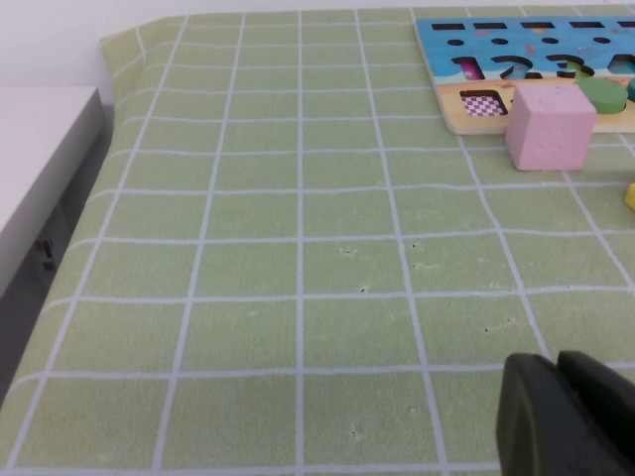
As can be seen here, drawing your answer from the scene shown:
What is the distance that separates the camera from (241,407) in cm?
21.7

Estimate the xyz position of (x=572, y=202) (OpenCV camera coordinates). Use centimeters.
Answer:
(13.2, -2.1, 31.8)

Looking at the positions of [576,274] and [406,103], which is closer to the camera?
[576,274]

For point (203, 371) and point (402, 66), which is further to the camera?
point (402, 66)

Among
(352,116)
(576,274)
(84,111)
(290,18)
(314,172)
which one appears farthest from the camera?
(290,18)

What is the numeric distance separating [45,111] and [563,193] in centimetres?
36.2

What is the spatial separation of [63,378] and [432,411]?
0.447ft

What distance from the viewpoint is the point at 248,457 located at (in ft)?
0.662

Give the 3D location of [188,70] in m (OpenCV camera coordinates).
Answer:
(-0.098, -0.128, 0.449)

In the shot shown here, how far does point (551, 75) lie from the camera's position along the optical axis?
0.428 meters

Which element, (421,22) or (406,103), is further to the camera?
(421,22)

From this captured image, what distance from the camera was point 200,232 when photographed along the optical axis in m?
0.297

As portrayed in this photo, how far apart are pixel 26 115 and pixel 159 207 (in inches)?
7.80

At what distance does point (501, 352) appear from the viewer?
238 millimetres

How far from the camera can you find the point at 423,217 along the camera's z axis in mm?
308

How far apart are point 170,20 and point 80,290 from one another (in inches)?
13.18

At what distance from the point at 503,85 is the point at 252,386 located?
29.0cm

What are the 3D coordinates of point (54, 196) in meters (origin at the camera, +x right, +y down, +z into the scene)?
(-0.174, -0.031, 0.397)

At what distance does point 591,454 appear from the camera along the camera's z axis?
7.9 centimetres

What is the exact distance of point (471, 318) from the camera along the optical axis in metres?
0.252

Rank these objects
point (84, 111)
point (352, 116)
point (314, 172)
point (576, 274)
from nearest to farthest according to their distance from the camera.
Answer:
1. point (576, 274)
2. point (314, 172)
3. point (352, 116)
4. point (84, 111)

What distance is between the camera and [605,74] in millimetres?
427

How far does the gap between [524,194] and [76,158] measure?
305 millimetres
